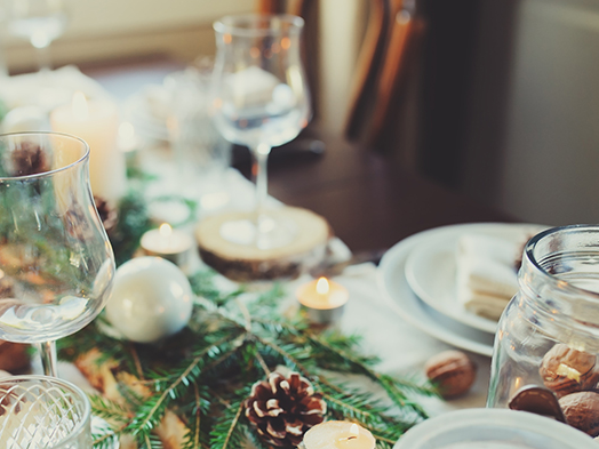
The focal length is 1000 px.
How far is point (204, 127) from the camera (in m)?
0.905
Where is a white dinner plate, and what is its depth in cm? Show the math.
Position in the image: (416, 305)
Opposite edges: (409, 237), (456, 346)
Size in the image = sqrt((456 - 409)^2 + (346 - 237)^2) = 119 px
Real size ≈ 8.2 cm
Depth = focal length * real size / size in the image = 1000 * 8.2 / 119 = 68.9 cm
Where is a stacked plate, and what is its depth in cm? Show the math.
Position in the image: (438, 283)
Opposite edges: (434, 229), (446, 343)
Size in the image = sqrt((446 - 434)^2 + (343 - 229)^2) = 115 px
Real size ≈ 8.1 cm
Depth = focal length * real size / size in the image = 1000 * 8.1 / 115 = 70.4 cm
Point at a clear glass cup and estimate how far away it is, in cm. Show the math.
Position in the image: (260, 105)
Opposite edges: (260, 16), (260, 247)
Size in the image = 247 - 16 = 231 px
Real size ≈ 18.3 cm
Depth = focal length * real size / size in the image = 1000 * 18.3 / 231 = 79.2 cm
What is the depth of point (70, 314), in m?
0.552
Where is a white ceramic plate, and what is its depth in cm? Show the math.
Position in the image: (444, 269)
Opposite edges: (423, 302), (490, 223)
Size in the image = sqrt((490 - 423)^2 + (302 - 223)^2) = 104 px
Real size ≈ 7.5 cm
Depth = focal length * real size / size in the image = 1000 * 7.5 / 104 = 72.1 cm
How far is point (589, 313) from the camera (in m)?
0.465
